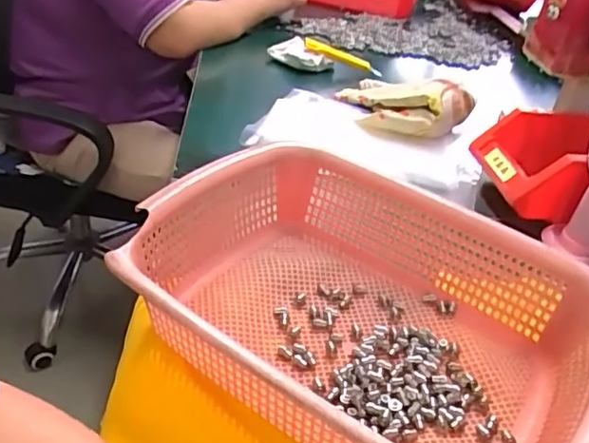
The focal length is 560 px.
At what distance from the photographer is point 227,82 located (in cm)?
94.7

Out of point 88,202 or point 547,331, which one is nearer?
point 547,331

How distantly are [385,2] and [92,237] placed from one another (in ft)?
2.997

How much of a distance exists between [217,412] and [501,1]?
4.660 feet

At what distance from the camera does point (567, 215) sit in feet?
1.823

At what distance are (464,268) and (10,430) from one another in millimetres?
320

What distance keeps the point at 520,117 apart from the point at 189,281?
0.416 meters

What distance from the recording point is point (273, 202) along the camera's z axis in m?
0.475

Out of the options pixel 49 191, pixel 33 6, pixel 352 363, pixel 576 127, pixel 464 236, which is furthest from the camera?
pixel 49 191

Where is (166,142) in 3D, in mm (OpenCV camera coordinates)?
(-235, -145, 1042)

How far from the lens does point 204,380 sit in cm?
35.3

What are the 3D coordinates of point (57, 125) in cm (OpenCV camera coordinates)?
(-39.9, -16.1, 95.1)

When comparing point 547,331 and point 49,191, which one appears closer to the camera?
point 547,331

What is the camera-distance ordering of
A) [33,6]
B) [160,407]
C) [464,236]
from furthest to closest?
[33,6] > [464,236] > [160,407]

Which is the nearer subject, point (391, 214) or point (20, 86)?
point (391, 214)

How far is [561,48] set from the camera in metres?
0.591

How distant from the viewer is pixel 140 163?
1005mm

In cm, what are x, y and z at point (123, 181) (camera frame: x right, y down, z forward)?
(-31.2, -7.3, 103.0)

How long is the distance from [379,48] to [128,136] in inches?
18.98

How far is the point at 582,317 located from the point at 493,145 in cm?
30.5

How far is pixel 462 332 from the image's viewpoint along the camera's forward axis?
41.8cm

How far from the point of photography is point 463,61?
3.445ft

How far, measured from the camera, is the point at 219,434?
32.5cm
